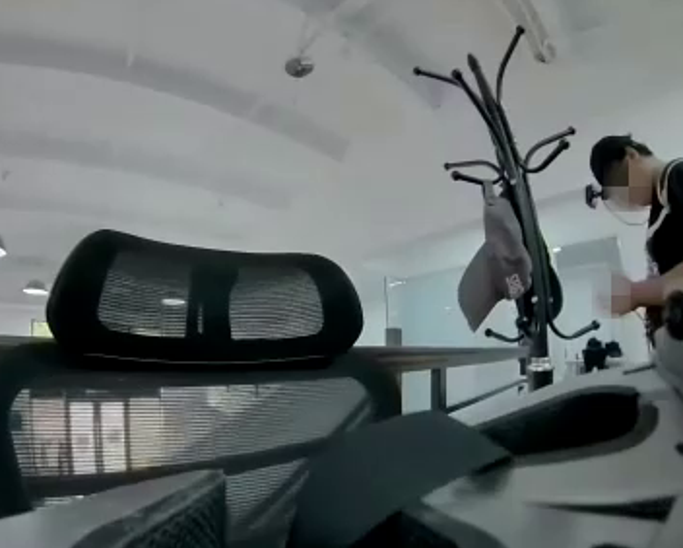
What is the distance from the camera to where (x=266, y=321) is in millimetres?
349

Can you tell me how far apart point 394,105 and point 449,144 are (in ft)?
2.316

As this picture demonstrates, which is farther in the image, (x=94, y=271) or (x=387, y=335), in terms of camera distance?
(x=387, y=335)

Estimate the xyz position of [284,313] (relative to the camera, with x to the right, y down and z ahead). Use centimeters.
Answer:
(-7.2, 5.0, 36.3)

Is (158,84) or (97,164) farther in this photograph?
(97,164)

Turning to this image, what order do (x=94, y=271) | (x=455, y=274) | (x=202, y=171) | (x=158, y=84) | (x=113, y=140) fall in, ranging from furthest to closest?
(x=455, y=274), (x=202, y=171), (x=113, y=140), (x=158, y=84), (x=94, y=271)

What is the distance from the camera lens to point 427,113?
10.388 feet

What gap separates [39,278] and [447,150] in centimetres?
650.8

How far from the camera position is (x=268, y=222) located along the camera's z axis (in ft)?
15.482

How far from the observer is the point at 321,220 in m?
4.352

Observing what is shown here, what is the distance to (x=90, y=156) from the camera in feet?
8.948

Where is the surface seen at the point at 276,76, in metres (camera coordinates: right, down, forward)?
(-0.557, -1.962, 2.636)

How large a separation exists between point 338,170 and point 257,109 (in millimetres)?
1346

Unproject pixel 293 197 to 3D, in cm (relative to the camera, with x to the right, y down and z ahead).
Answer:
(-68.7, -116.3, 436.1)

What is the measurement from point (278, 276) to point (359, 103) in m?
3.246

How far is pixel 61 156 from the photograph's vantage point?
253.0 centimetres

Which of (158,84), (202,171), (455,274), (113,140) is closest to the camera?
(158,84)

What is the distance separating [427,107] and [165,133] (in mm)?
2911

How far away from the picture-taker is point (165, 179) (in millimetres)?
3471

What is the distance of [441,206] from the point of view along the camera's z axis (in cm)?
345.0

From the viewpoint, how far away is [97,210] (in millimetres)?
3481

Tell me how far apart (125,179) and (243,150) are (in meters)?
1.667

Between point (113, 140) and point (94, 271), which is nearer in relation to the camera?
point (94, 271)
